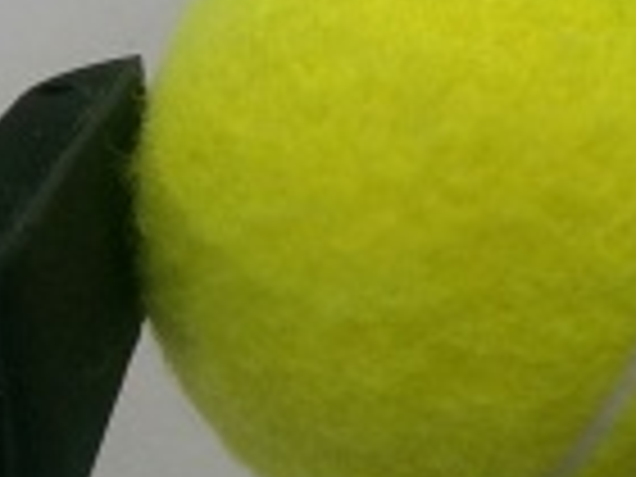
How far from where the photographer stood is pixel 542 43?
3.02 inches

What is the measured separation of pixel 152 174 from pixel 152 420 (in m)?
0.11

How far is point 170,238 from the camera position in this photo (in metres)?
0.09

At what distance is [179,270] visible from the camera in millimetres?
93

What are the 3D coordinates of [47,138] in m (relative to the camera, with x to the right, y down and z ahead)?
(-0.024, -0.009, 0.093)

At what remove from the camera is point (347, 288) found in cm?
8.1

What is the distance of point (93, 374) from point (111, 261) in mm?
11

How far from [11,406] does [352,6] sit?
42 millimetres

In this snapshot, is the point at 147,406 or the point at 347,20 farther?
the point at 147,406

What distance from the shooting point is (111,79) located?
0.10 meters

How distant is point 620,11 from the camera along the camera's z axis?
0.257 feet

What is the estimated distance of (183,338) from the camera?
9.6 centimetres

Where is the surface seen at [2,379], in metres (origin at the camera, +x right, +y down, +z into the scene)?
(-0.024, 0.011, 0.079)

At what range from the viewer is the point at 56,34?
0.24 metres

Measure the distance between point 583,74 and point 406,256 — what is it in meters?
0.02

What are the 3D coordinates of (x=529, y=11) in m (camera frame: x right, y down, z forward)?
(0.017, -0.018, 0.078)

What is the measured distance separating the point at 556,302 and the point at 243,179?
29mm

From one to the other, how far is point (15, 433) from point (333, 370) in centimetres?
2.6

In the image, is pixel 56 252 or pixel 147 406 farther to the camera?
pixel 147 406

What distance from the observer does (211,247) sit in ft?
0.29
